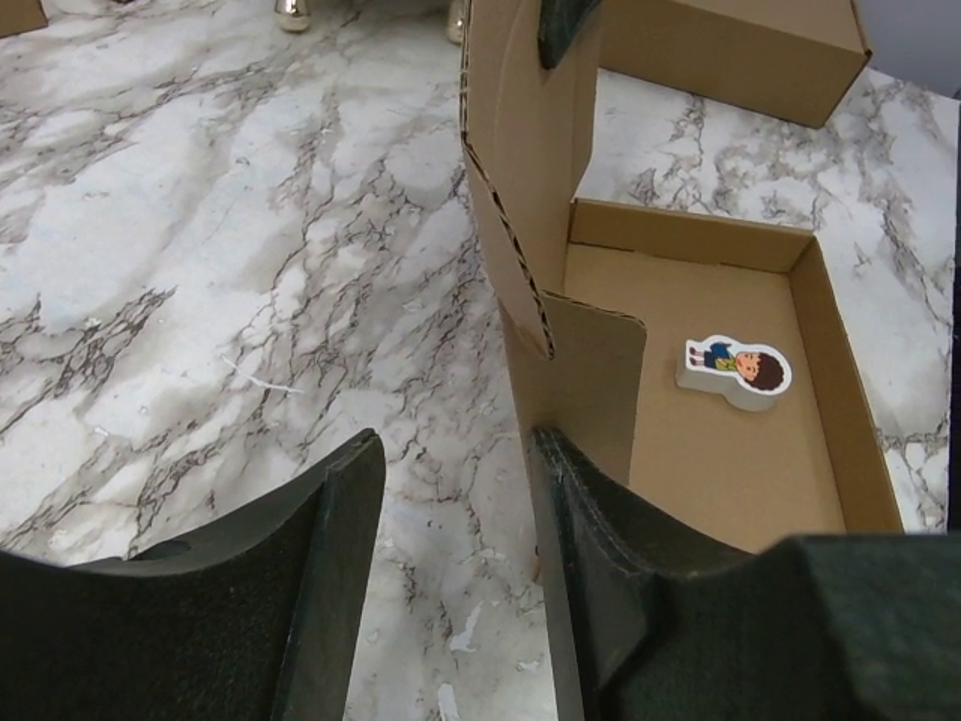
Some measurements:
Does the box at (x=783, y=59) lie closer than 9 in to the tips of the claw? nope
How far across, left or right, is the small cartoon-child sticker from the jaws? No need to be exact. right 5 in
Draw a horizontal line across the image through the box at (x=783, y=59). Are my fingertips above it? nope
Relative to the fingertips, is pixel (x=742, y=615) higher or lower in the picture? lower
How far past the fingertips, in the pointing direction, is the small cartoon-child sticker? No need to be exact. 4 in
